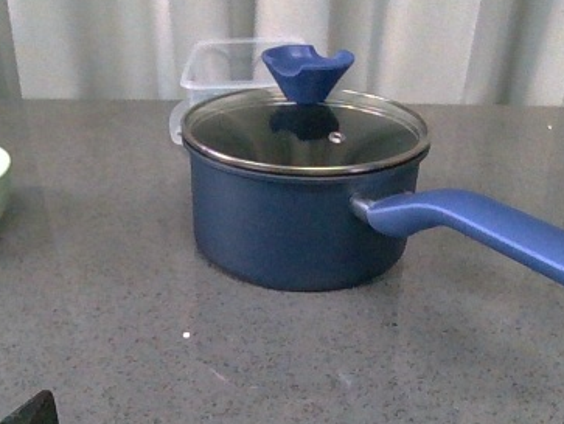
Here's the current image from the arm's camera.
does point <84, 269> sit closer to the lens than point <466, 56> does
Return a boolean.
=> True
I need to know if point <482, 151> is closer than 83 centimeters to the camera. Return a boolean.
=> True
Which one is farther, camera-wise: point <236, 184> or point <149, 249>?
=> Point <149, 249>.
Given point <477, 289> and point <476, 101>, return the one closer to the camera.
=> Point <477, 289>.
